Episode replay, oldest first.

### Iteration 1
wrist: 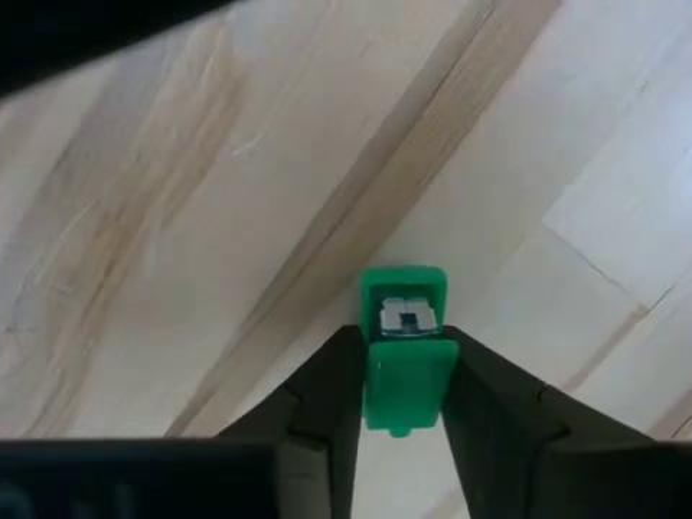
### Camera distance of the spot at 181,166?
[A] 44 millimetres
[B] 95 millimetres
B


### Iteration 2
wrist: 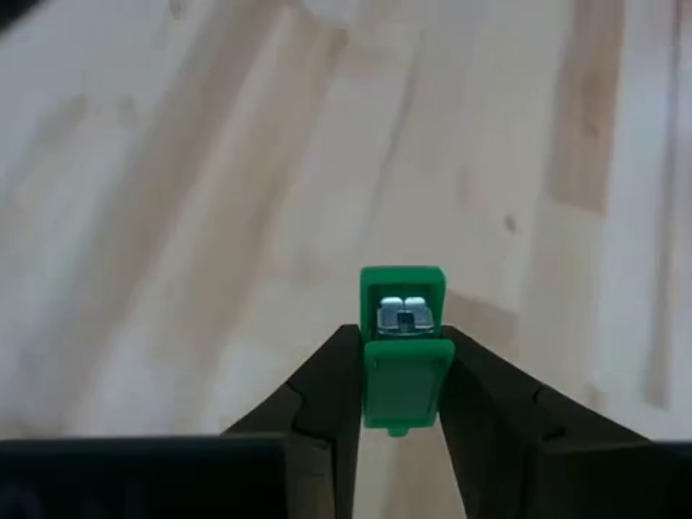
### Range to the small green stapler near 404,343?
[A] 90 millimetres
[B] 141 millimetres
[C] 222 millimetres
A

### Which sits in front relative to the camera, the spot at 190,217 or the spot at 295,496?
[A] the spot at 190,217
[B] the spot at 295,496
B

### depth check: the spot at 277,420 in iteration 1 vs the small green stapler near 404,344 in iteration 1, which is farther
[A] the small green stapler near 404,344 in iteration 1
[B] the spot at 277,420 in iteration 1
A

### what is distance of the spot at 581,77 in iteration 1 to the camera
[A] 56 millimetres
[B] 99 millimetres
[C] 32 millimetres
B

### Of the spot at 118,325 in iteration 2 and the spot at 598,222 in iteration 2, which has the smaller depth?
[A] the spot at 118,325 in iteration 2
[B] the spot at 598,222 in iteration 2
A

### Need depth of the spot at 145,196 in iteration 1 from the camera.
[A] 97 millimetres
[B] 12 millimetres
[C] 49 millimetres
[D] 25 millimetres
A

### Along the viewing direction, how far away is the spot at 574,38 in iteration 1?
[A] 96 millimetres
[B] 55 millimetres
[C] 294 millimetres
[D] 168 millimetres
A

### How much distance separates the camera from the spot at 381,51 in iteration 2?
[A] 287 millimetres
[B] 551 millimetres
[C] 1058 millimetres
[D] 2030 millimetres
A

